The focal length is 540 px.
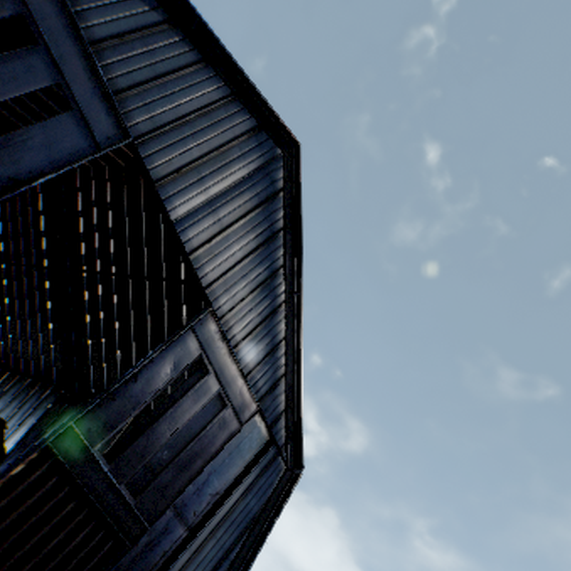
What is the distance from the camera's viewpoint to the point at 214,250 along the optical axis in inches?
724

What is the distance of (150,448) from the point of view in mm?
16863

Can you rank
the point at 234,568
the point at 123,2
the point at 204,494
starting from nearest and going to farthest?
the point at 123,2
the point at 204,494
the point at 234,568

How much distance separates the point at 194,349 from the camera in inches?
702

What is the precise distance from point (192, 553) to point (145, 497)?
11.0ft

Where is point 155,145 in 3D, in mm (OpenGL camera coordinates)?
(-3743, 4051, -16551)

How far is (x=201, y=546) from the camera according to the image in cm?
1881

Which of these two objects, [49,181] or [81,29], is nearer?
[81,29]

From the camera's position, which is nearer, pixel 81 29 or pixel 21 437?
pixel 81 29

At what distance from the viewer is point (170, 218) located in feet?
56.0

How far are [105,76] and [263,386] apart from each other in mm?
11454

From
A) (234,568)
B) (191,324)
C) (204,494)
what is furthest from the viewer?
(234,568)

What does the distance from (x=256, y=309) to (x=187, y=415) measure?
4515mm

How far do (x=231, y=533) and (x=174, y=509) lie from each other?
10.3ft

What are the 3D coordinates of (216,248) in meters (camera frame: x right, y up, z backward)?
(-2.26, 1.19, -18.46)

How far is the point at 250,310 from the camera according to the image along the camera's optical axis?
64.9 ft

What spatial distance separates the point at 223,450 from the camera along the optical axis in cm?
1922

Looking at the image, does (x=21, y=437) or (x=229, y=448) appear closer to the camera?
(x=229, y=448)

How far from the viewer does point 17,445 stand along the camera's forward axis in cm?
3164

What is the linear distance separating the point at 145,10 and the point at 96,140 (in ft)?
13.7

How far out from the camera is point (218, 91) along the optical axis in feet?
59.4

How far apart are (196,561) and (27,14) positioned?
55.2 ft

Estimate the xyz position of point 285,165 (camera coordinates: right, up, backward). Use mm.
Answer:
(29, 4424, -20466)
